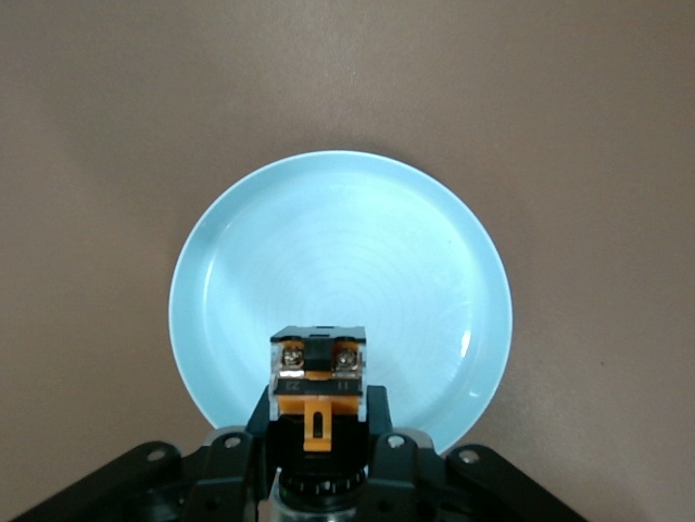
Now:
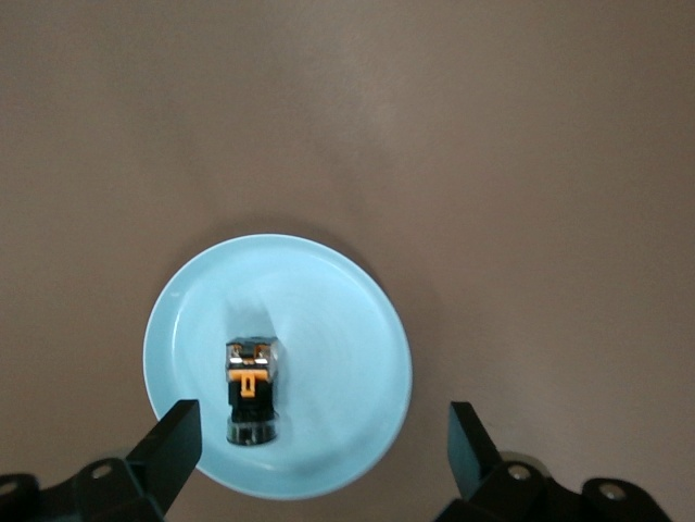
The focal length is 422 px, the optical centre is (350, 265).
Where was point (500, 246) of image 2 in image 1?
[603, 145]
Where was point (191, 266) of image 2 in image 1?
[220, 208]
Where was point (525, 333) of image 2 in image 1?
[637, 250]
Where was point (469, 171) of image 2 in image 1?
[561, 52]
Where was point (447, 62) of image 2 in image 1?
out of view
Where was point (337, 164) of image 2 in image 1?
[393, 60]
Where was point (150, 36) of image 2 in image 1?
out of view
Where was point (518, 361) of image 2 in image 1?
[631, 286]
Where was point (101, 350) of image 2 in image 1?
[111, 332]
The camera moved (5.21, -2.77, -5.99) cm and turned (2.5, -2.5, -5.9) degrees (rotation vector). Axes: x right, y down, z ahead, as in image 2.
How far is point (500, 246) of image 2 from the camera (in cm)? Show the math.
In image 1: (603, 145)
Lens distortion: small
Corrected for the turn = (603, 145) rotated by (-2.5, 2.5, 5.9) degrees = (636, 189)
Parallax in x = 636 - 500 = 136 px
Pixels from centre = 636 - 350 = 286 px
Depth = (focal length * move right - pixels from centre * move ahead) / parallax = (422 * 5.21 - 286 * (-5.99)) / 136 = (2198.62 - (-1713.14)) / 136 = 3911.76 / 136 = 28.8 cm
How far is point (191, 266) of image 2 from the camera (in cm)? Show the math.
In image 1: (220, 208)
Lens distortion: small
Corrected for the turn = (220, 208) rotated by (-2.5, 2.5, 5.9) degrees = (246, 215)
Parallax in x = 246 - 191 = 55 px
Pixels from centre = 246 - 350 = -104 px
Depth = (focal length * move right - pixels from centre * move ahead) / parallax = (422 * 5.21 - (-104) * (-5.99)) / 55 = (2198.62 - 622.96) / 55 = 1575.66 / 55 = 28.6 cm
